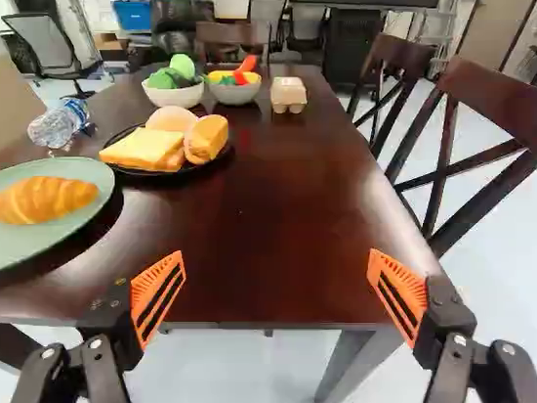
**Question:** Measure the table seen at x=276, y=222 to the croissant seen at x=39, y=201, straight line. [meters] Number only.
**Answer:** 0.322

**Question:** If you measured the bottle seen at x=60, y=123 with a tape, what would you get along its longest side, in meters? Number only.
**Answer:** 0.140

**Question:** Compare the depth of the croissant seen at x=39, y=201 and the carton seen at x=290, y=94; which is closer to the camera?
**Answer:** croissant

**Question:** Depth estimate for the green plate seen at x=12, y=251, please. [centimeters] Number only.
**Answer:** 27.5

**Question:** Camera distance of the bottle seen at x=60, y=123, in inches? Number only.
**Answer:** 18.3

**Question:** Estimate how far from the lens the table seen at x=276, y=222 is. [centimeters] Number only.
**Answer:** 33.4

